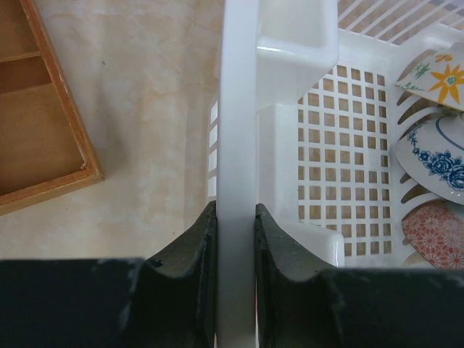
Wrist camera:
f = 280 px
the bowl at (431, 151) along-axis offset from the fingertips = 0.12 metres
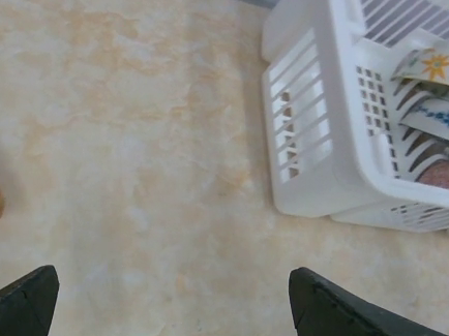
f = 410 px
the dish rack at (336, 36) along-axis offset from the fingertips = 0.25 metres
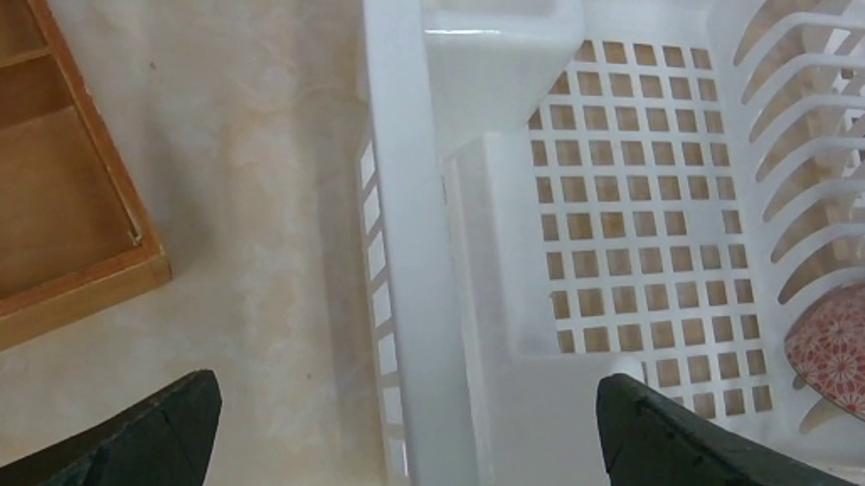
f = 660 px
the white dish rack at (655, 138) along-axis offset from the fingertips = 0.22 metres
